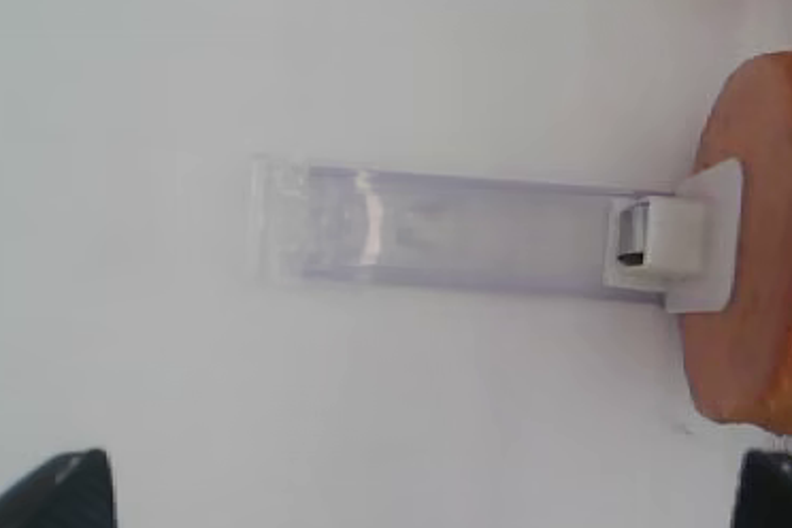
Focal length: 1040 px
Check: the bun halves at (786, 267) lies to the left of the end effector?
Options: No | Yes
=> No
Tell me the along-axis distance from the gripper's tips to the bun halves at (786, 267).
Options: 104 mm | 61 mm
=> 104 mm
